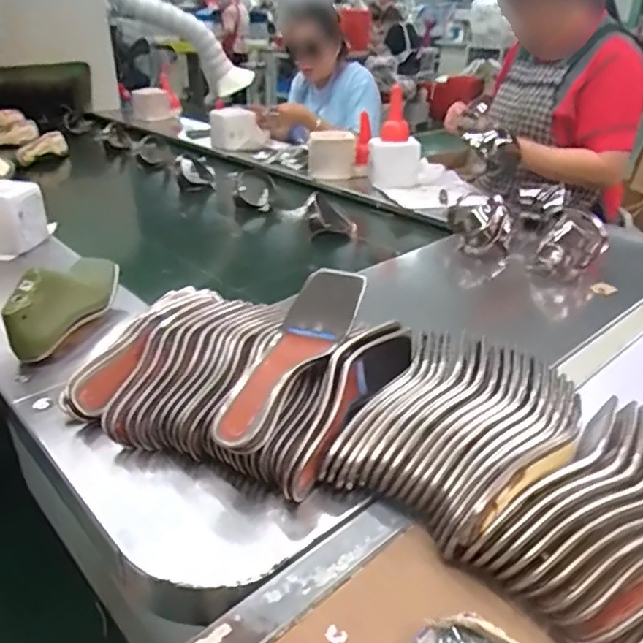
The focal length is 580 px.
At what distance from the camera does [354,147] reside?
1446 mm

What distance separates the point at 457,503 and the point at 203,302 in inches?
16.14

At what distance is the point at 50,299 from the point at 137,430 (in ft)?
0.95

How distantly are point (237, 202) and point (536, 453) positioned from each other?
1028 millimetres

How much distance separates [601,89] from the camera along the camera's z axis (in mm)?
1256

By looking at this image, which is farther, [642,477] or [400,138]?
[400,138]

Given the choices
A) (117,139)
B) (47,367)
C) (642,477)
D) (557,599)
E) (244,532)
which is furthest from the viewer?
(117,139)

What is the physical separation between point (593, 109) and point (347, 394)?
105.0 centimetres

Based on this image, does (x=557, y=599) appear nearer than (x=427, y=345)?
Yes

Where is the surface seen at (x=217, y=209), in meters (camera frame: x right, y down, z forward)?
(-0.287, -0.309, 1.589)

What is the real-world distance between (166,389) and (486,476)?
0.34 metres

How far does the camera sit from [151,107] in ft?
6.72

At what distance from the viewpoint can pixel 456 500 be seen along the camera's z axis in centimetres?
49.3

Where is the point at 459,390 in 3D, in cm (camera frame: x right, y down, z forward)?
(14.1, 7.0, 58.8)

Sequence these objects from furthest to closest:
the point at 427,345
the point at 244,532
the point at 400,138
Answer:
the point at 400,138 → the point at 427,345 → the point at 244,532

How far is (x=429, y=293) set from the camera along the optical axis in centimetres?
149.6

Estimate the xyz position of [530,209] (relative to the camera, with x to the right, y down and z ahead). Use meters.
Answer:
(0.418, -0.225, 1.158)

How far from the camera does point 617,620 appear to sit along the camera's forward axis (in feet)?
1.33

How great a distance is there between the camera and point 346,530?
1.697ft

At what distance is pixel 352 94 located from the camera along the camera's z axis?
1.69m

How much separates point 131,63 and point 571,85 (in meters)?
1.80

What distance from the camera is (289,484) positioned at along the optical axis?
528 millimetres

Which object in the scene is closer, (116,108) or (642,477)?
(642,477)
